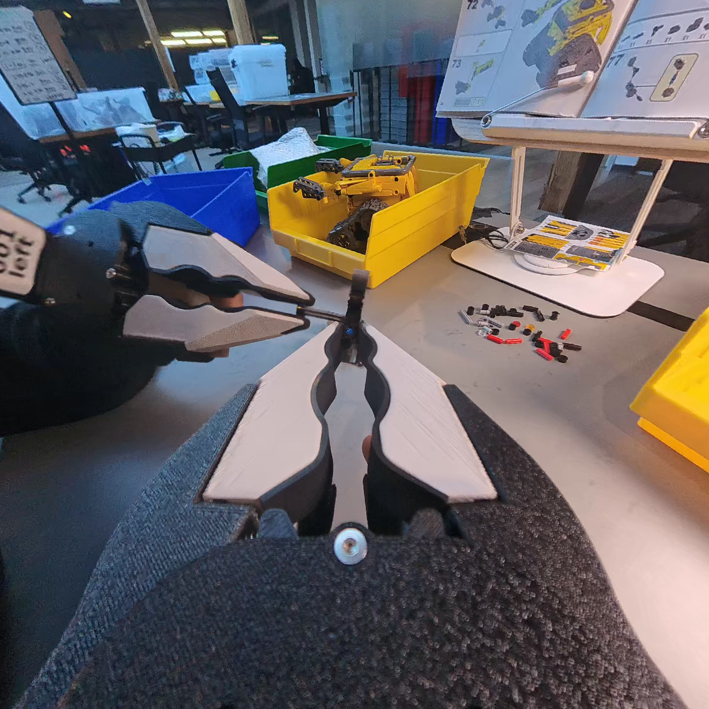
**Question:** What depth would a depth sensor at the camera report for the desk located at (499, 403)?
A. 6.1 inches
B. 10.2 inches
C. 17.0 inches
**Answer:** B

**Question:** Tell me the distance from the camera to the small dark beam assembly located at (355, 303).
A. 5.9 inches
B. 4.1 inches
**Answer:** A

**Question:** How far back from the surface at (140, 160) is the surface at (156, 84) along the optical axis?
A. 81.2 inches
B. 115.8 inches
**Answer:** B

**Question:** From the camera, how far is the surface at (701, 37)?
A. 14.0 inches
B. 5.6 inches
C. 8.9 inches
D. 22.0 inches
**Answer:** C

**Question:** Distance from camera: which is greater, the surface at (271, 557) or the surface at (689, 663)?
A. the surface at (271, 557)
B. the surface at (689, 663)
**Answer:** B

**Question:** Camera-to-surface at (629, 608) range?
A. 6.2 inches
B. 3.8 inches
**Answer:** A

**Question:** Depth reading at the surface at (454, 211)?
A. 18.3 inches
B. 38.8 inches
**Answer:** A

